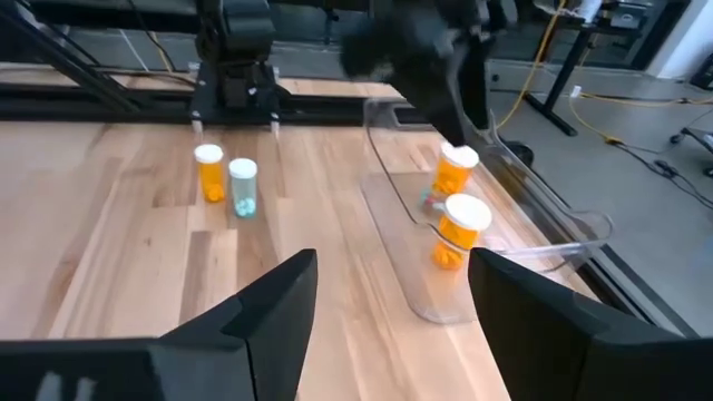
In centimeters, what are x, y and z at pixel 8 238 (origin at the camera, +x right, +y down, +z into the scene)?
(-31.8, 3.4, 31.9)

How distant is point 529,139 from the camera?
2643mm

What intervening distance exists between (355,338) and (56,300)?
241 millimetres

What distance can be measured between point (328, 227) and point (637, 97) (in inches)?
178.63

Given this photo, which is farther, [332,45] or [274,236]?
[332,45]

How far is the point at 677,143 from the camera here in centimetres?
303.9

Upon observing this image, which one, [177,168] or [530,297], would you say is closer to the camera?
[530,297]

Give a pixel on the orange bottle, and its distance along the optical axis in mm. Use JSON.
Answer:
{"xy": [212, 173], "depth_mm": 376}

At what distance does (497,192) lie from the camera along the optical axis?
0.501 metres

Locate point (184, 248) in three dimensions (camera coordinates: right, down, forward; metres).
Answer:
(-0.172, 0.046, 0.344)

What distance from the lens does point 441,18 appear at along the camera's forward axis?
0.223 metres

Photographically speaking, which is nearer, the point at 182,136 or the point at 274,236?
the point at 274,236

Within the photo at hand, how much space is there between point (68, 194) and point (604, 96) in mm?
4364

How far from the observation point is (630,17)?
232.4 centimetres

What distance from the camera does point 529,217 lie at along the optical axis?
0.467 metres

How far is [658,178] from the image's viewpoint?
8.222ft

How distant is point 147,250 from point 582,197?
2.368 metres

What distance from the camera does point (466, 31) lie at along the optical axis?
23.3 cm
